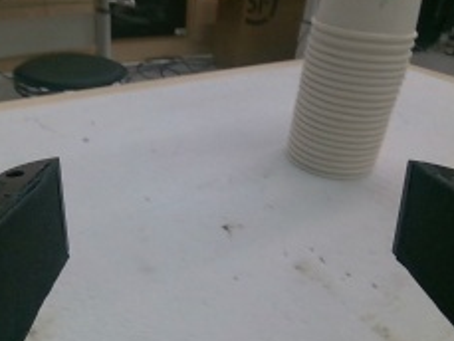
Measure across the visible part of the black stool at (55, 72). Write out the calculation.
Real size ≈ 29.6 cm
Edges: (13, 78), (119, 64)
Size in the image = √((119 − 13)² + (78 − 64)²) = 107 px
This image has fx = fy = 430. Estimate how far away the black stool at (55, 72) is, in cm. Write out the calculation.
Distance = focal length × real size ÷ size in the image = 430 × 29.6 ÷ 107 = 119.0 cm
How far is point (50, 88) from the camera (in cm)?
110.0
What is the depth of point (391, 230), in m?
0.274
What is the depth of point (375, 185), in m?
0.326
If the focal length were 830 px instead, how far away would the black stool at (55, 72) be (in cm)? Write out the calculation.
Distance = focal length × real size ÷ size in the image = 830 × 29.6 ÷ 107 = 229.6 cm
